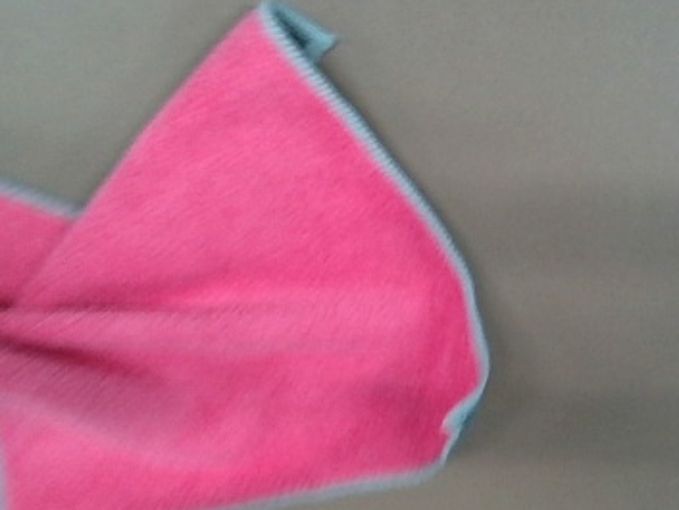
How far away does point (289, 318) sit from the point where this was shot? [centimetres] 31.1 centimetres
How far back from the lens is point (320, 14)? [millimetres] 285 millimetres
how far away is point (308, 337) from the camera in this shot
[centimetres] 31.3 centimetres
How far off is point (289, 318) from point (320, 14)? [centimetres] 11.9 centimetres
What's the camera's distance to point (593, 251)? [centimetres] 29.9 centimetres
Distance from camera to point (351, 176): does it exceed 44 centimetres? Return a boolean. false
